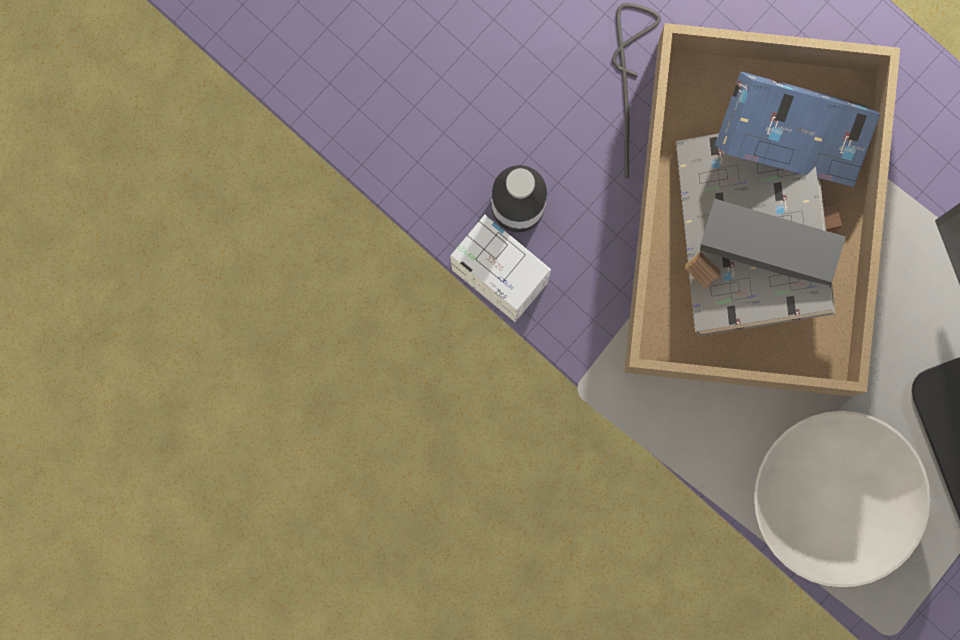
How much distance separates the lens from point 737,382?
3.405 meters

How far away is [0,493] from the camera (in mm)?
4245

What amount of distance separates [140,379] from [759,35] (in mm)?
1258

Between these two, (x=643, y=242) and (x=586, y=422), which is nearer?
(x=643, y=242)

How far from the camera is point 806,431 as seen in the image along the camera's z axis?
3409 mm

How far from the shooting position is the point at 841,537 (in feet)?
11.246

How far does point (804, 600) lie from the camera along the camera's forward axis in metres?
4.233

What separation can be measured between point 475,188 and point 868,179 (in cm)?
44.4

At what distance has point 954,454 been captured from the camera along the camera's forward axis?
134.99 inches

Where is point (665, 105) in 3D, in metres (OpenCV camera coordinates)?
(0.211, -0.243, 3.464)

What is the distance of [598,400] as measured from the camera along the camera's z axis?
344.4 centimetres

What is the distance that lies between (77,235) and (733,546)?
1013 mm

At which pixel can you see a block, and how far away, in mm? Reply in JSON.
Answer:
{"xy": [772, 243], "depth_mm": 3339}

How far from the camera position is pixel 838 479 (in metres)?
3.433

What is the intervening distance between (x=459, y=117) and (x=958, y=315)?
60.8 cm

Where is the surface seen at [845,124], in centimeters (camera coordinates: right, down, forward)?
(40.5, -21.6, 337.9)

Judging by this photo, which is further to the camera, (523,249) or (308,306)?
(308,306)

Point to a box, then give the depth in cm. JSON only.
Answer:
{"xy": [797, 129], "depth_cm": 336.1}
